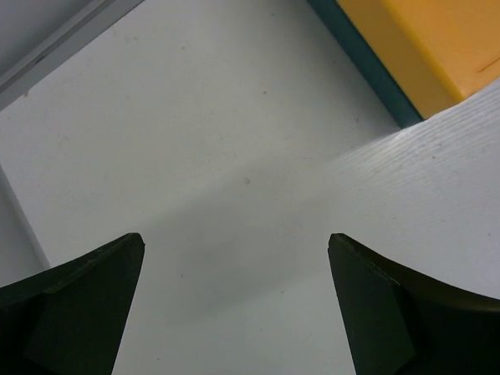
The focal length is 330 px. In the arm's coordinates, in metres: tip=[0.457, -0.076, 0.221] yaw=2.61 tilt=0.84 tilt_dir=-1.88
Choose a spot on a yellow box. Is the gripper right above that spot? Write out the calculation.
Yellow box: pixel (444, 49)
Spot straight below the gripper: (290, 205)
Offset right in the image: about 0.101 m
Offset up in the image: about 0.097 m
Image right, in the arm's axes = (cos(yaw), sin(yaw)) = (cos(2.61), sin(2.61)) = (-0.862, 0.507)
Image up, in the arm's axes = (-sin(yaw), cos(yaw)) = (-0.507, -0.862)
Move = offset right * image right + offset up * image up = 0.101 * (-0.862, 0.507) + 0.097 * (-0.507, -0.862) = (-0.136, -0.032) m
Goal = tip + move = (0.457, -0.076) + (-0.136, -0.032) = (0.321, -0.108) m
Length of the move = sqrt((-0.136)^2 + (-0.032)^2) = 0.140 m
Lined up (within 0.02 m)? 0.140 >= 0.02, so no
